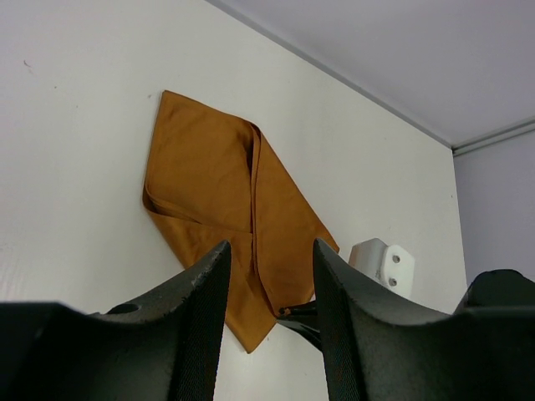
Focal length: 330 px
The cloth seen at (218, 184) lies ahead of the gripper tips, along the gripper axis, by 8.9 inches.
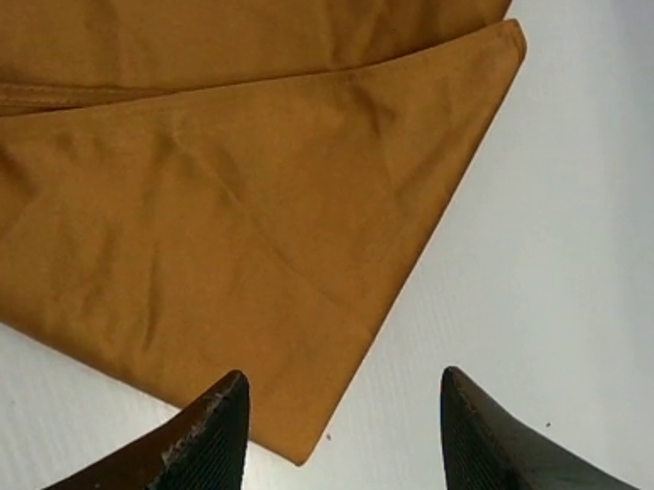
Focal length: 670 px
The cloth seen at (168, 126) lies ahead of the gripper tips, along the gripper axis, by 5.6 inches.
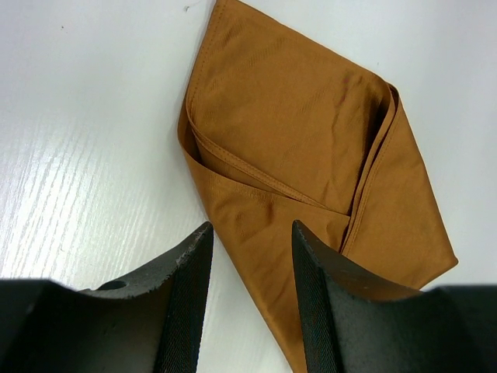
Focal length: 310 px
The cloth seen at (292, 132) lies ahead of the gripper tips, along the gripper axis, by 5.3 inches.
